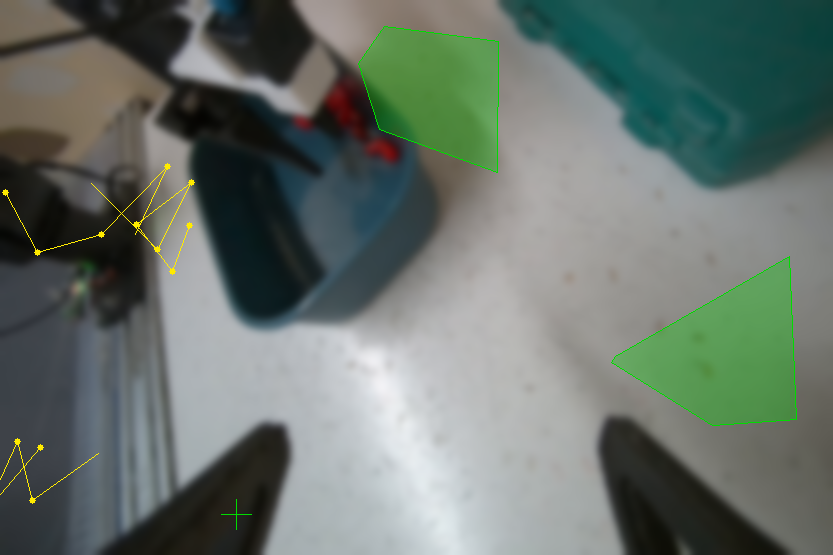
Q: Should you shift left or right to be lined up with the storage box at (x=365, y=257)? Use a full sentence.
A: The side of the gripper that the storage box at (x=365, y=257) is on is the left.
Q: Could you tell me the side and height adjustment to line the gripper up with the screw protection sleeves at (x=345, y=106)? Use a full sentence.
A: Relative to where the gripper currently aims, the screw protection sleeves at (x=345, y=106) lie 8.2 centimeters to the left and 7.0 centimeters up.
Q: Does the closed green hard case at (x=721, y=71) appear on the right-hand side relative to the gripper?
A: yes
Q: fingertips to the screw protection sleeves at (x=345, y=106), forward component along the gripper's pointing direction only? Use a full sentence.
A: The forward distance from the fingertips along the tool axis to the screw protection sleeves at (x=345, y=106) is 25.2 centimeters.
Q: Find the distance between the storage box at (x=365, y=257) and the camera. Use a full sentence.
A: The camera sees the storage box at (x=365, y=257) at a depth of 20.2 centimeters.
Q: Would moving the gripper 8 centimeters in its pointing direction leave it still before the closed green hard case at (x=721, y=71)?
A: yes
